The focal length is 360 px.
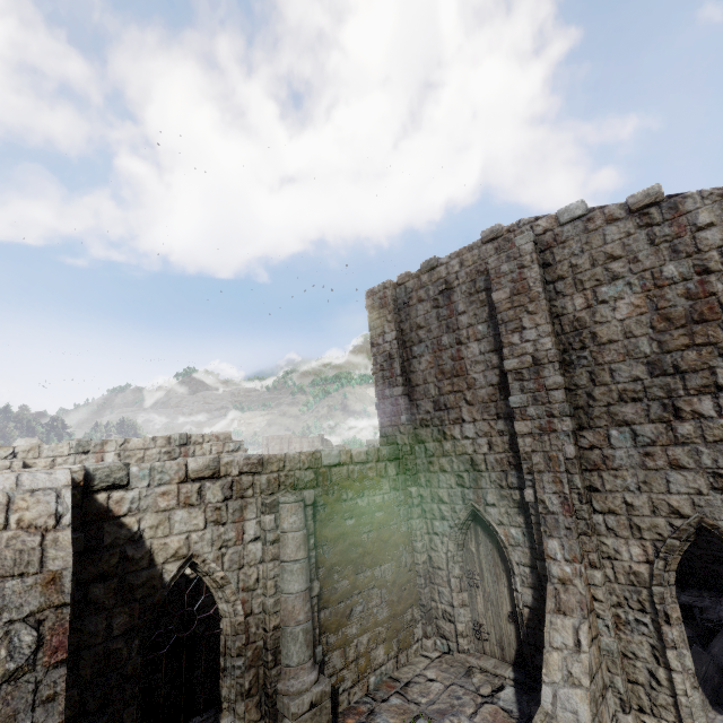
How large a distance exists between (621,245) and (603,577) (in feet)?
24.7

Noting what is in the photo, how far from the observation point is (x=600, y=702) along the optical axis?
7.00 m

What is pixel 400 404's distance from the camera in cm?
1243

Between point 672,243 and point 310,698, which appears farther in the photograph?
point 672,243

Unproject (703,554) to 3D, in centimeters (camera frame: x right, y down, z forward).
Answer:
(1285, 724, 1359)

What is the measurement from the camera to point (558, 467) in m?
8.55

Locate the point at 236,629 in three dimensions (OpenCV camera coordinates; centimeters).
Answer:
(-257, 551, 743)

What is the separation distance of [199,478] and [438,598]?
8.28m

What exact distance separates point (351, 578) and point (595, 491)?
6410 millimetres

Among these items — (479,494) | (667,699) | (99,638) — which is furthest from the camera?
(479,494)

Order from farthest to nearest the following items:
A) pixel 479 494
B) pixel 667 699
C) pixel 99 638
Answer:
pixel 479 494, pixel 667 699, pixel 99 638

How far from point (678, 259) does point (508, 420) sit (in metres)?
5.20

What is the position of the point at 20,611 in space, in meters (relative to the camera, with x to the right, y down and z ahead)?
(-3.44, 2.53, 3.65)

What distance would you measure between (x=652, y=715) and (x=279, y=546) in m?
8.30

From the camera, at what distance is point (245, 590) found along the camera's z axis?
25.1 ft

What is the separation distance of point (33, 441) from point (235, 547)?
5821 mm

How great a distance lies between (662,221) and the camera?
315 inches

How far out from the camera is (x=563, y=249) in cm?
943

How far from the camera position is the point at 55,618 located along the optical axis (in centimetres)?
382

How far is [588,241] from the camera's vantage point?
9031mm

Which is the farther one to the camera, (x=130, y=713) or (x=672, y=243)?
(x=672, y=243)

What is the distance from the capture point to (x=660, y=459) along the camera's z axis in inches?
299

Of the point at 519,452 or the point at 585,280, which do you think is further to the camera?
the point at 519,452
